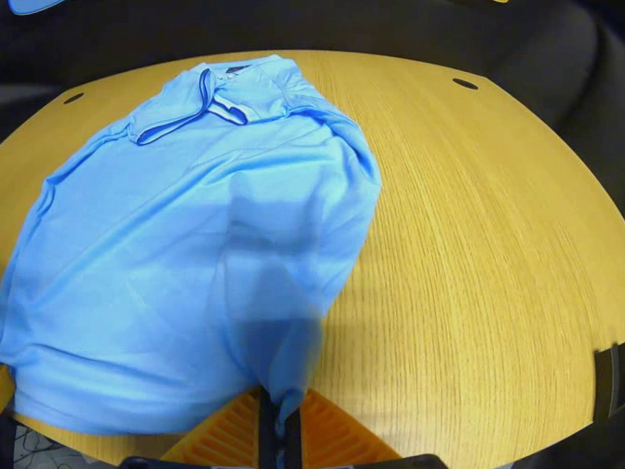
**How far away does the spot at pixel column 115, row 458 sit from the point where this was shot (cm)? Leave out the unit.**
9.4

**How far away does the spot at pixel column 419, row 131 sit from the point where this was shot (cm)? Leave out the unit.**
31.5

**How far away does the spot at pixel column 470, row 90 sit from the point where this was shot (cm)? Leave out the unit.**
46.6

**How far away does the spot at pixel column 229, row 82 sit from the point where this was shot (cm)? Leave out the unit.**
38.5

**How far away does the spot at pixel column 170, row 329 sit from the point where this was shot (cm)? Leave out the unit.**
15.1

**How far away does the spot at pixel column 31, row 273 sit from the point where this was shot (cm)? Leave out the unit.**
16.3

